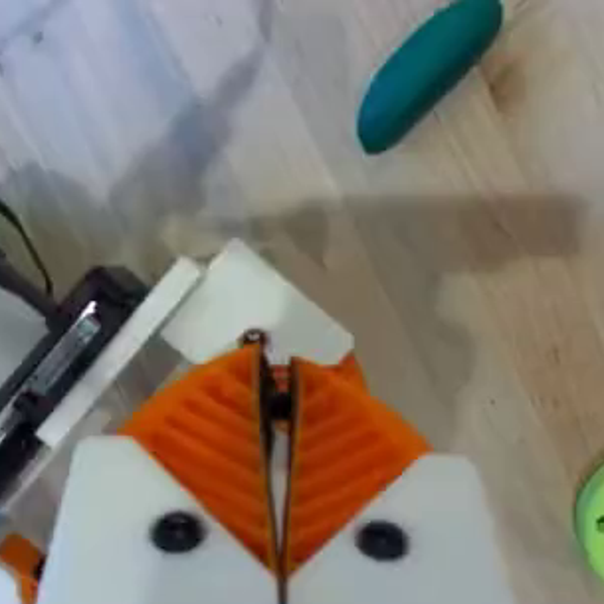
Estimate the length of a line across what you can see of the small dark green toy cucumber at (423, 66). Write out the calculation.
Real span ≈ 3.2 cm
Edges: (401, 44), (449, 92)
Span in the image = sqrt((449 - 401)^2 + (92 - 44)^2) = 68 px
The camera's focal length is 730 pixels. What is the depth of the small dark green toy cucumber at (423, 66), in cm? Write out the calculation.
Depth = focal length * real span / span in the image = 730 * 3.2 / 68 = 34.4 cm
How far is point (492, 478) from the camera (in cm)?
40.7
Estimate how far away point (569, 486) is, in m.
0.404
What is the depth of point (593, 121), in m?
0.370
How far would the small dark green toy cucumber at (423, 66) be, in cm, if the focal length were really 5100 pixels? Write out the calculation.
Depth = focal length * real span / span in the image = 5100 * 3.2 / 68 = 240.0 cm
